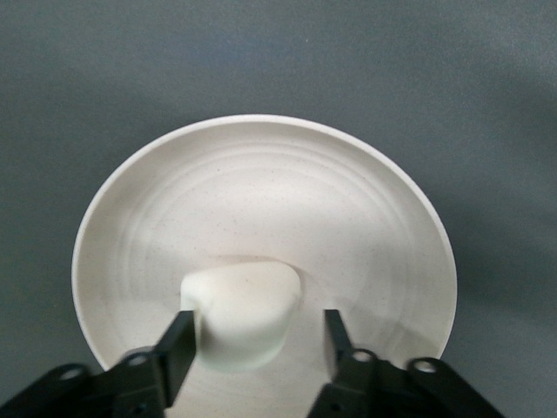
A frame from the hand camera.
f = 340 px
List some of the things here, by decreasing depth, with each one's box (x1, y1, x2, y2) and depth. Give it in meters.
1. white plate: [72, 115, 456, 418], 0.188 m
2. white marshmallow: [181, 261, 301, 372], 0.162 m

